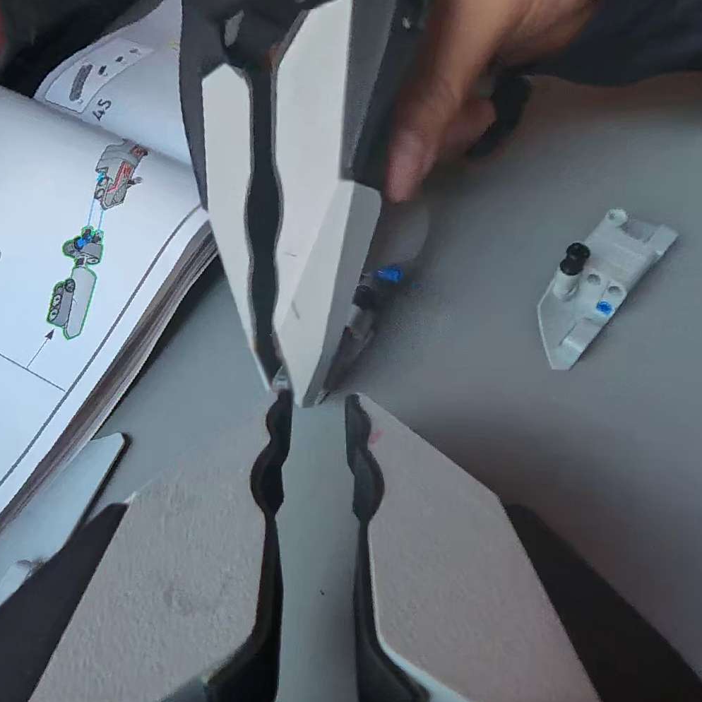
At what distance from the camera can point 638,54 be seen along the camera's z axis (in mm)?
237

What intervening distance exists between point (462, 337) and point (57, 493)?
5.65 inches

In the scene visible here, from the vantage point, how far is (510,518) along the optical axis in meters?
0.09

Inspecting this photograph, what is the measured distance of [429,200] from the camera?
0.805ft

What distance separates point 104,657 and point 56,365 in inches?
5.46

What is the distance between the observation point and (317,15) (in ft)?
0.51

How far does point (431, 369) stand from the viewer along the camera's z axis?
19.8 cm

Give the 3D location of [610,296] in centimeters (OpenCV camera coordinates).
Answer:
(8.8, -1.6, 20.7)

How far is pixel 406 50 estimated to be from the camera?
147 millimetres

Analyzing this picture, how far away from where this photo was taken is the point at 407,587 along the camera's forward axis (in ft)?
0.25

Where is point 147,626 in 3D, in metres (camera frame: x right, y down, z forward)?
(-0.026, 0.036, 0.067)

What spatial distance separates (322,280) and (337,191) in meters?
0.02

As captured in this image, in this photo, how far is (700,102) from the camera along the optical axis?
282 millimetres

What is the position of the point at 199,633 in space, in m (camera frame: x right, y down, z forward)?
(-0.020, 0.037, 0.067)

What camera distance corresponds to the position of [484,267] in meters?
0.23
